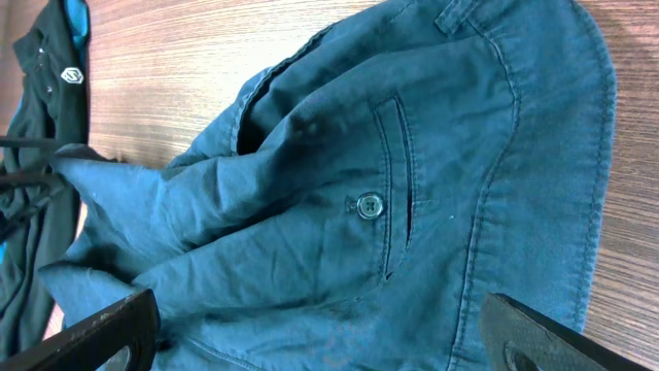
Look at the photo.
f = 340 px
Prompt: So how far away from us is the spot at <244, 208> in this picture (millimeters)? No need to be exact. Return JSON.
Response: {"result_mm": 215}

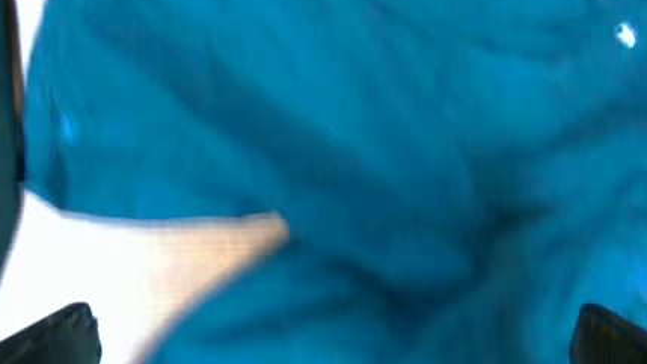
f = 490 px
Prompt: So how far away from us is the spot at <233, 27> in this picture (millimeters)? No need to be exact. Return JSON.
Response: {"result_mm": 282}

